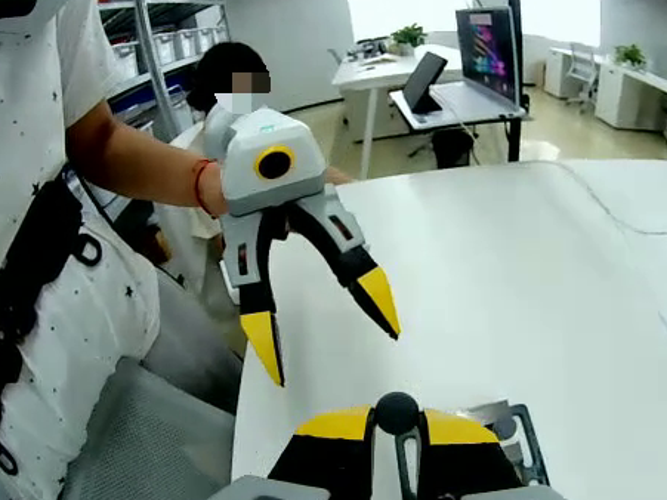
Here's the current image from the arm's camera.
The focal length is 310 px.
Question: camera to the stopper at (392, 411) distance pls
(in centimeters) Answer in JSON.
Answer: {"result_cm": 11.4}

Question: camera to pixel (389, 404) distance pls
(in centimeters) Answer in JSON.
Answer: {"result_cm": 11.6}

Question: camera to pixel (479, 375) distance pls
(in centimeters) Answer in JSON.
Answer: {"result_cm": 29.0}

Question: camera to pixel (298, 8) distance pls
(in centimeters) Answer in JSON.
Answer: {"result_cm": 315.0}

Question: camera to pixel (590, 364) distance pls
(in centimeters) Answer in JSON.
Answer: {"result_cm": 24.8}

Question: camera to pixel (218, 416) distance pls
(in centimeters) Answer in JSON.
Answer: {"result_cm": 31.3}

